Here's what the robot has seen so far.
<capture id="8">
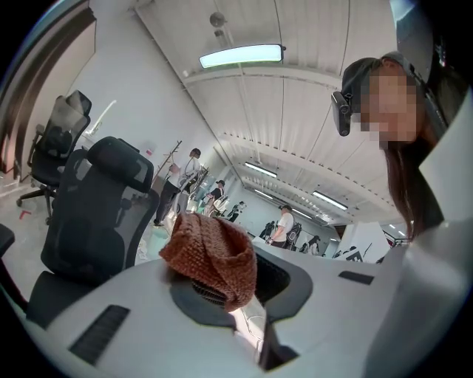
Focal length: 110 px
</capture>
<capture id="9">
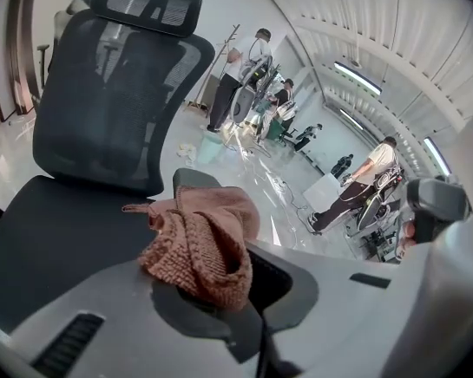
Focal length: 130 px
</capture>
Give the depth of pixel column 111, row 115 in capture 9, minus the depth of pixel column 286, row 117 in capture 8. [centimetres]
-157 cm
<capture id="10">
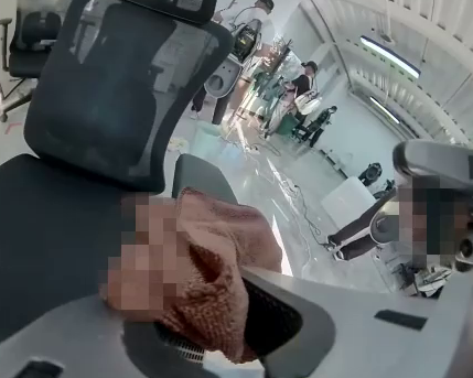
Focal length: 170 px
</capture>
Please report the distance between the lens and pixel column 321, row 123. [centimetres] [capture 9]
458 cm
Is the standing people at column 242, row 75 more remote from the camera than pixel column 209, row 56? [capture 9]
Yes
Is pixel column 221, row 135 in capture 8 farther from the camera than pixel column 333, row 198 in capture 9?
Yes
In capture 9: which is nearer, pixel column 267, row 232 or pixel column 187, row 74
Pixel column 187, row 74
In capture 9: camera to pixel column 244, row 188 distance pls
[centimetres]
154 cm
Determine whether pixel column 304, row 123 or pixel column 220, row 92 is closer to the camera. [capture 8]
Pixel column 304, row 123
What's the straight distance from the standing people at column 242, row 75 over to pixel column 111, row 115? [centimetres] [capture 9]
154 cm
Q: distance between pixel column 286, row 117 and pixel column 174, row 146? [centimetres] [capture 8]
261 cm
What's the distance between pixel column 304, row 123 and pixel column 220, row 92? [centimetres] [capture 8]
182 cm
